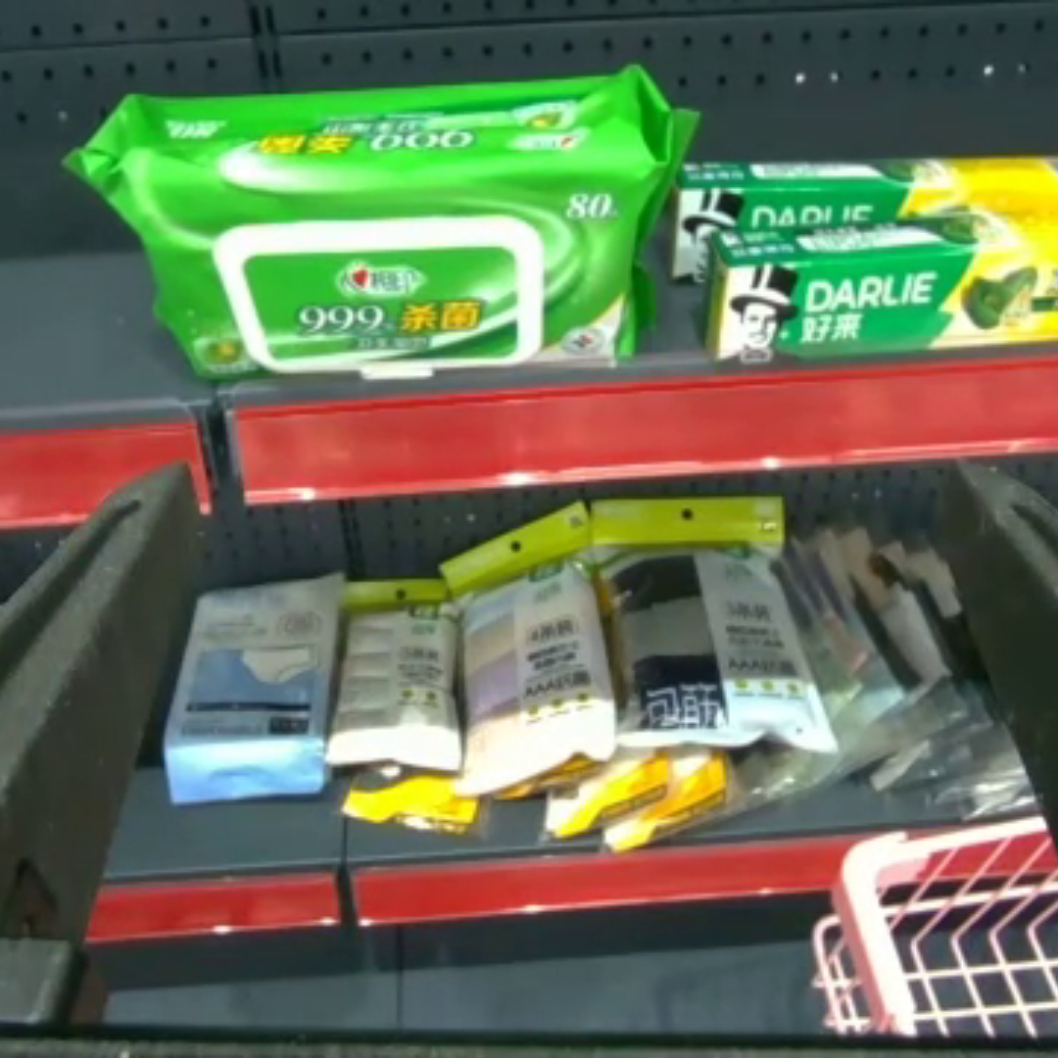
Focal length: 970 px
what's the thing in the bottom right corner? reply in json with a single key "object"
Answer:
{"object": "pink wire basket"}
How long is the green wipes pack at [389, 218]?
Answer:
0.180 m
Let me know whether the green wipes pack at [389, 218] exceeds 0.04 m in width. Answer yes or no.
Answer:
yes
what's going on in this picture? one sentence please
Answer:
a gripper's two dark fingers reach toward dark store shelves with red edges, holding packaged goods on two levels, with a pink wire basket at the lower right.
